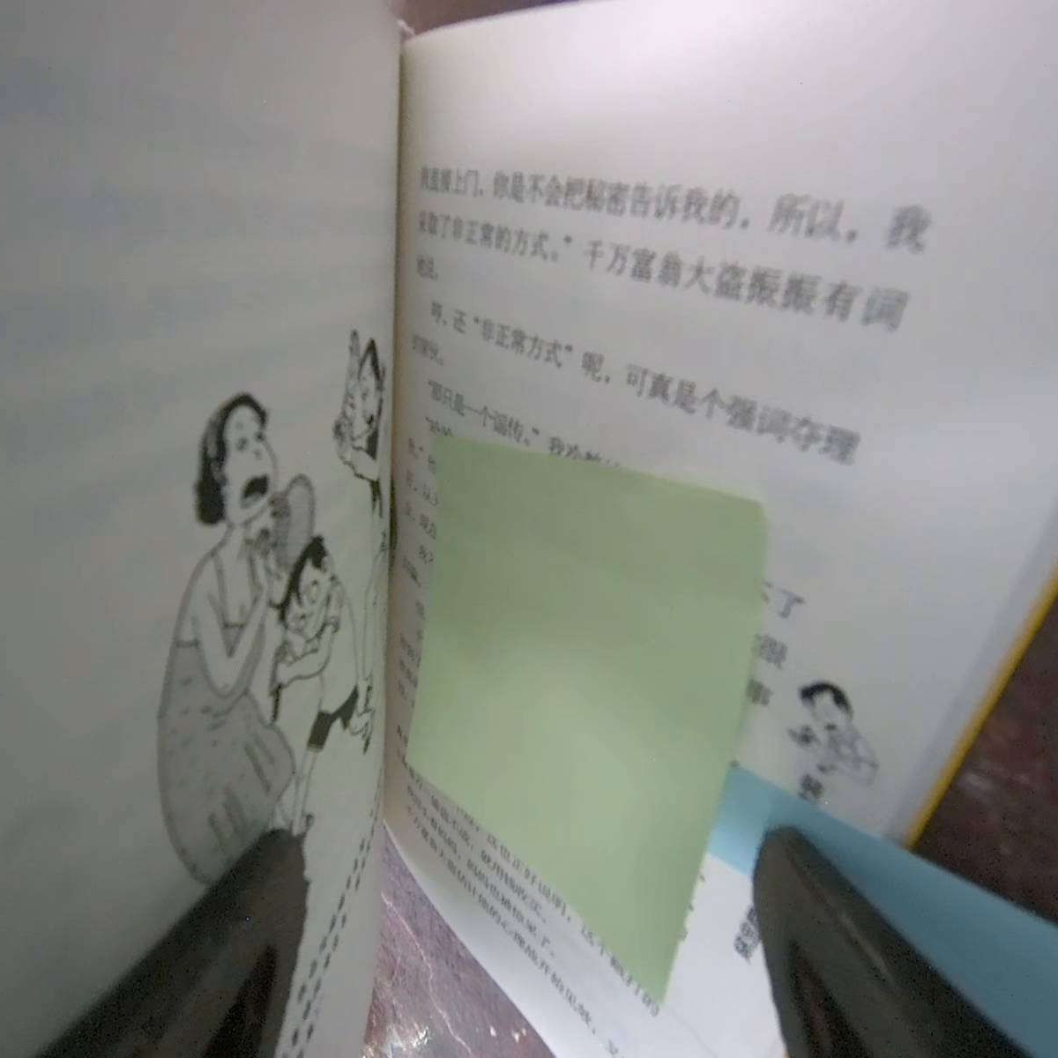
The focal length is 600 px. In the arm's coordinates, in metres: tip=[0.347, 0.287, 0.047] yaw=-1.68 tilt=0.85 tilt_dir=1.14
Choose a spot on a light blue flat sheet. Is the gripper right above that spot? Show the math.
Light blue flat sheet: at (979, 917)
Where the gripper would land: (625, 792)
Offset right in the picture ≈ 0.051 m
Offset up in the picture ≈ 0.006 m (measured in the arm's xy plane; from this camera angle, the point appears below the landing spot)
Picture right, in the arm's axes = (cos(yaw), sin(yaw)) = (cos(-1.68), sin(-1.68)) = (-0.109, -0.994)
Picture up, in the arm's axes = (-sin(yaw), cos(yaw)) = (0.994, -0.109)
Move = offset right × picture right + offset up × picture up = 0.051 × (-0.109, -0.994) + 0.006 × (0.994, -0.109) = (0.000, -0.051) m
New position = tip + move = (0.347, 0.287) + (0.000, -0.051) = (0.347, 0.236) m
Length of the move = √(0.000² + (-0.051)²) = 0.051 m
Lined up (within 0.02 m)? 0.051 ≥ 0.02, so no
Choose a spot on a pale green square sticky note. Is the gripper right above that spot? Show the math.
Pale green square sticky note: at (589, 677)
Where the gripper would land: (625, 792)
Offset right in the picture ≈ -0.009 m
Offset up in the picture ≈ 0.019 m
Picture right, in the arm's axes = (cos(yaw), sin(yaw)) = (cos(-1.68), sin(-1.68)) = (-0.109, -0.994)
Picture up, in the arm's axes = (-sin(yaw), cos(yaw)) = (0.994, -0.109)
Move = offset right × picture right + offset up × picture up = -0.009 × (-0.109, -0.994) + 0.019 × (0.994, -0.109) = (0.020, 0.007) m
New position = tip + move = (0.347, 0.287) + (0.020, 0.007) = (0.367, 0.294) m
Length of the move = √(0.020² + 0.007²) = 0.021 m
Lined up (within 0.02 m)? 0.021 ≥ 0.02, so no
